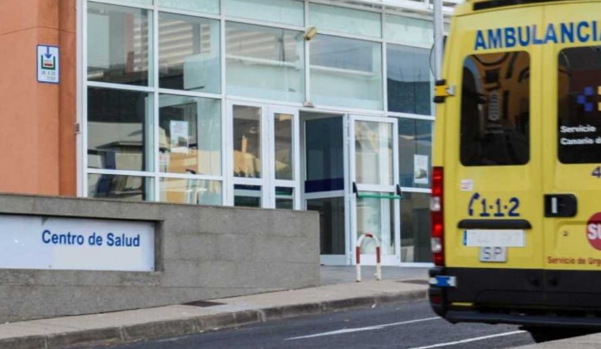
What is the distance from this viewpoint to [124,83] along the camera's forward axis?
21.1 m

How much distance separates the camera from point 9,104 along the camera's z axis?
20698 millimetres

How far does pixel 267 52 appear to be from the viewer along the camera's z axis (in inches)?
910

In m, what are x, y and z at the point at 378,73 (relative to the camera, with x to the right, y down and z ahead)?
(1.48, -1.91, 24.69)

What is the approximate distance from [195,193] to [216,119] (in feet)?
4.42

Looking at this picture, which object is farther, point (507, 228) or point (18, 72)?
point (18, 72)

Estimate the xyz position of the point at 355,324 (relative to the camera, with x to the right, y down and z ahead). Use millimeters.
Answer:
(630, 1712, 14919)

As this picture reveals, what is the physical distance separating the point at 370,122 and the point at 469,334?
39.0 feet

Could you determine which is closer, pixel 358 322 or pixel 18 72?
pixel 358 322

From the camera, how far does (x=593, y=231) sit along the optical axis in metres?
9.10

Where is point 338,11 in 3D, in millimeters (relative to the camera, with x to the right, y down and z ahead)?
(704, -3006, 24085)

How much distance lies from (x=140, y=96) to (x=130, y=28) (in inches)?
43.8

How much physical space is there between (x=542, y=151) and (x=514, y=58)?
2.32 feet

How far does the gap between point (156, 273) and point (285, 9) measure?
748cm

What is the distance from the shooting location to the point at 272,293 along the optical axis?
736 inches

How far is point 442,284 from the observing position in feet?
31.6

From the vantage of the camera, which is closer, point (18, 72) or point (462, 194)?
point (462, 194)

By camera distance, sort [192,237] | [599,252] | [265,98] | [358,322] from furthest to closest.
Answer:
[265,98], [192,237], [358,322], [599,252]

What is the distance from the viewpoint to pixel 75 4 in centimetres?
2052

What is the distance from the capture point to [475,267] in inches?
375

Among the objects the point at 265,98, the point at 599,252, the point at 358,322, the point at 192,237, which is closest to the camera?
the point at 599,252

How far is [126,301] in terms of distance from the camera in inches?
666

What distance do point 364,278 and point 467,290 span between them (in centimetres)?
1130
